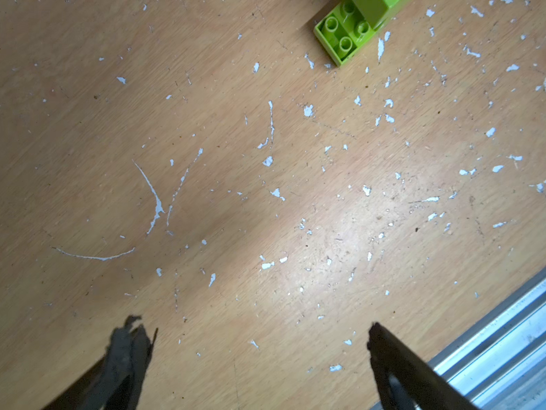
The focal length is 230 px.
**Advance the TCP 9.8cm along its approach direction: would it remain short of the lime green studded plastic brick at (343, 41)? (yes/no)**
Yes

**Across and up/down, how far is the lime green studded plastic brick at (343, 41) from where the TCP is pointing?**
It needs 6.3cm to the right and 11.3cm up.

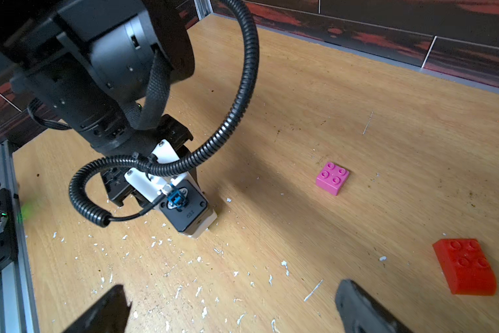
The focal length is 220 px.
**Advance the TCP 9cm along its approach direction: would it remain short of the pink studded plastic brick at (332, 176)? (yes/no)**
Yes

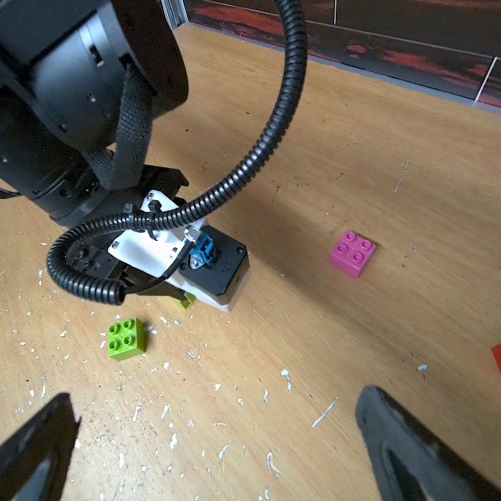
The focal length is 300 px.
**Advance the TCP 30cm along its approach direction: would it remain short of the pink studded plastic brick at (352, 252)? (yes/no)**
No

